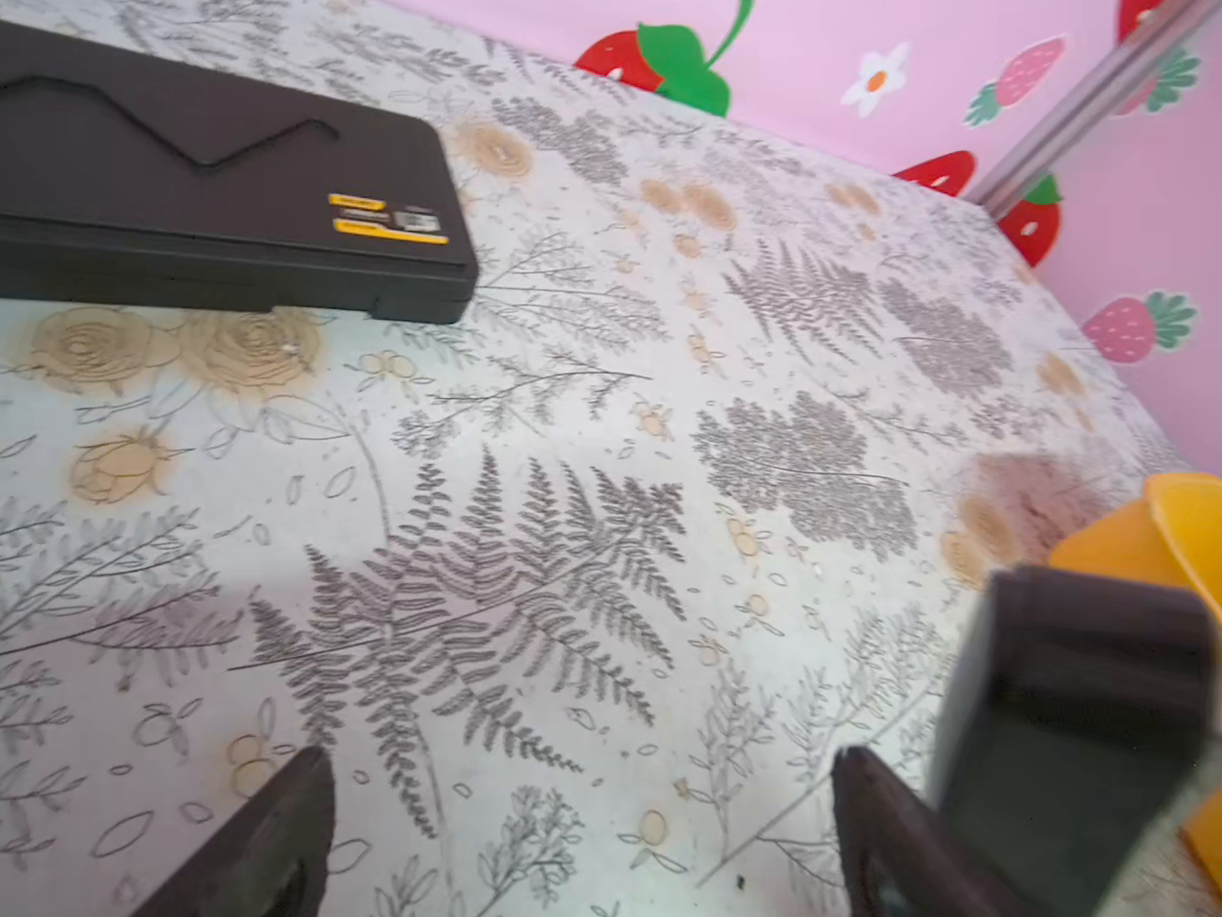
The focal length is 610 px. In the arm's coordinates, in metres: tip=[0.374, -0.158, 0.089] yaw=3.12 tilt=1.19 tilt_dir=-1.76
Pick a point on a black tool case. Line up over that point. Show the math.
Black tool case: pixel (68, 169)
Going straight down, the gripper lands at: (450, 856)
Error right in the picture ≈ -0.140 m
Error up in the picture ≈ 0.147 m
Picture right, in the arm's axes = (cos(yaw), sin(yaw)) = (cos(3.12), sin(3.12)) = (-1.000, 0.022)
Picture up, in the arm's axes = (-sin(yaw), cos(yaw)) = (-0.022, -1.000)
Move = error right × picture right + error up × picture up = -0.140 × (-1.000, 0.022) + 0.147 × (-0.022, -1.000) = (0.137, -0.150) m
New position = tip + move = (0.374, -0.158) + (0.137, -0.150) = (0.511, -0.308) m
Distance to move = √(0.137² + (-0.150)²) = 0.203 m
Lined up to begin with (within 0.02 m)? 0.203 ≥ 0.02, so no
